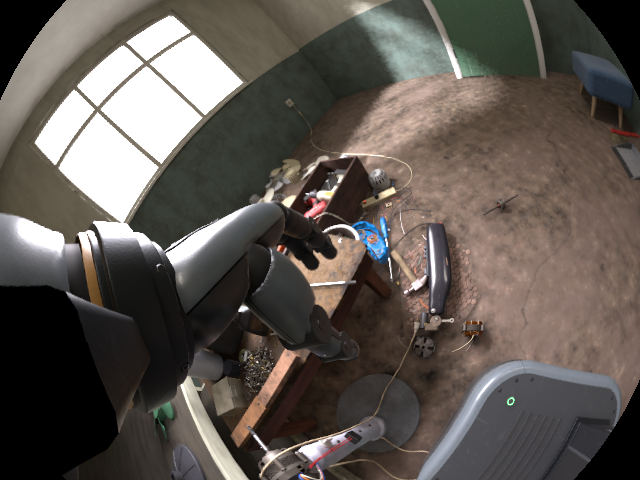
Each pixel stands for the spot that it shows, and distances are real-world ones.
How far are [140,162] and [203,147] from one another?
0.582 metres

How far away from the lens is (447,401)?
42.2cm

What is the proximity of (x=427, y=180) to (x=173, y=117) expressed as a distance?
200.1 centimetres

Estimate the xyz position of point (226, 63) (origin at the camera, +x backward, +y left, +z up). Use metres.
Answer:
(-1.421, 0.928, 1.751)

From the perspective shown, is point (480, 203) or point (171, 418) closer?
point (171, 418)

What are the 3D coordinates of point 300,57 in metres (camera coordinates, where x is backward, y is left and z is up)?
(-1.920, 0.243, 2.272)

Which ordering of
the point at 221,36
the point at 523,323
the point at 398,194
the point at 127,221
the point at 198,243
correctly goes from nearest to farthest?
the point at 198,243
the point at 523,323
the point at 398,194
the point at 127,221
the point at 221,36

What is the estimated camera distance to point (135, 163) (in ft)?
3.841

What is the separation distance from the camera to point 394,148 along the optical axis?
3.908 ft

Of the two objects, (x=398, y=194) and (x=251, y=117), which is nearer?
(x=398, y=194)

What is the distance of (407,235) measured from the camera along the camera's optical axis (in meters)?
0.838

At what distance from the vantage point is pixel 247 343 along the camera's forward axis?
57.4 centimetres

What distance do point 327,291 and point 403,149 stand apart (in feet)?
3.432

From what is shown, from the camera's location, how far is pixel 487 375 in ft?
0.945

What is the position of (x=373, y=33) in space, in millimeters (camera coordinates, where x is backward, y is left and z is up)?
(-1354, -545, 2104)

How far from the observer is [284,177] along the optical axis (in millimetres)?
1738

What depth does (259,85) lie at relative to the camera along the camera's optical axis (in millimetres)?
1701

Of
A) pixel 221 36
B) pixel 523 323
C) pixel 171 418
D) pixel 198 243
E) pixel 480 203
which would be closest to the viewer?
pixel 198 243

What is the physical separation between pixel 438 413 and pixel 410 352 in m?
0.241

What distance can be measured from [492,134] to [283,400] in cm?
148.2

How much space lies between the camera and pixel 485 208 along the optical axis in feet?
2.181

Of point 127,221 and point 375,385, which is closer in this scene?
point 375,385

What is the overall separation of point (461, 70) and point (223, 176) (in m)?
2.393
